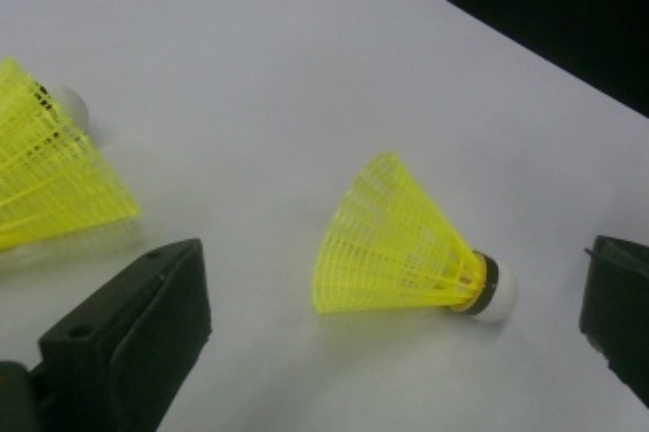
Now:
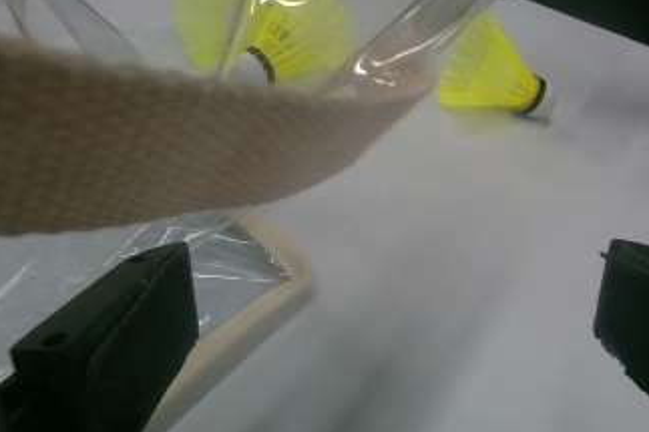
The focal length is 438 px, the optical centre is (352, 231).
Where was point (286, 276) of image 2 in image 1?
out of view
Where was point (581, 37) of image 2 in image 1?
[591, 121]
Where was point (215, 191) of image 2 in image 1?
moved
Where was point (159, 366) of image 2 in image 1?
on the gripper
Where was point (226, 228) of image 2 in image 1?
out of view
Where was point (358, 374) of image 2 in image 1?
out of view
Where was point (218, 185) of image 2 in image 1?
moved
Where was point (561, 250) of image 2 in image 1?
out of view
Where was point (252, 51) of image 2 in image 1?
out of view
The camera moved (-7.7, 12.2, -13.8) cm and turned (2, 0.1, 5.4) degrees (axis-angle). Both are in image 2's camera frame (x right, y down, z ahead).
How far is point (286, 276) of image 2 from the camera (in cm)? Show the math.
Match in image 1: out of view, so can't triangulate
Estimated depth ~ 18.0 cm
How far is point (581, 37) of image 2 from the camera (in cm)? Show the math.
Match in image 1: (591, 121)
Lens distortion: small
Corrected for the turn = (591, 121) rotated by (-2, -0.1, -5.4) degrees = (577, 116)
Disparity in y = 116 - 37 = 79 px
Pixels from centre = 116 - 231 = -115 px
Depth = (focal length * move down - pixels from centre * move ahead) / disparity = (438 * 12.2 - (-115) * (-13.8)) / 79 = (5343.6 - 1587) / 79 = 3756.6 / 79 = 47.6 cm
